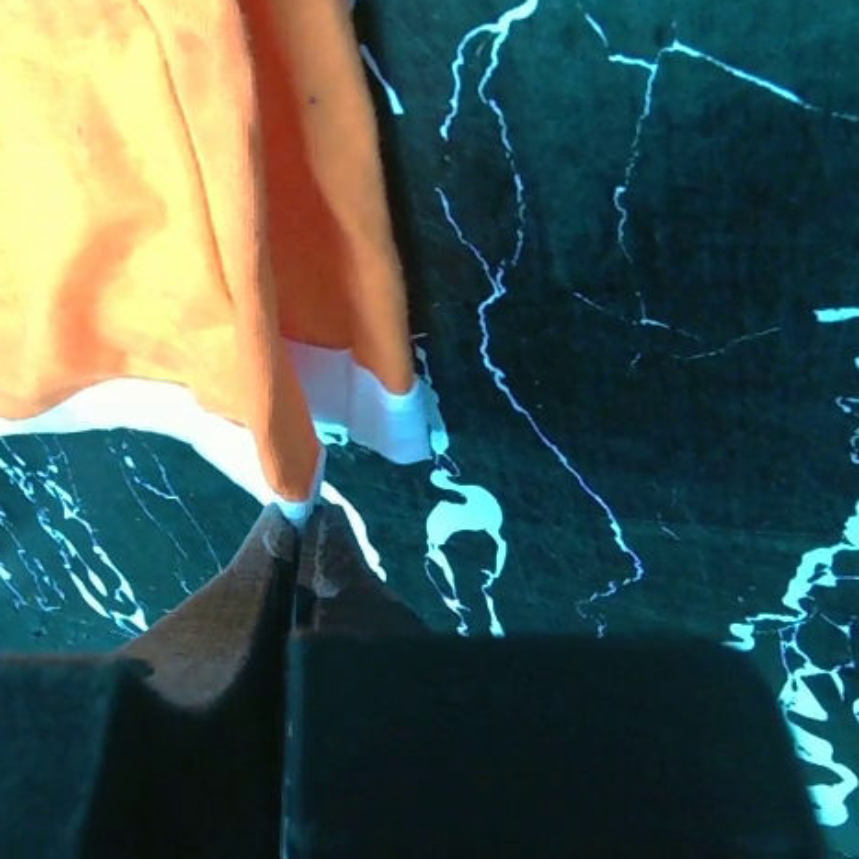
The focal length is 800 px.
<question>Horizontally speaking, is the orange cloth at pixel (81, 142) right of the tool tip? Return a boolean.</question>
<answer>false</answer>
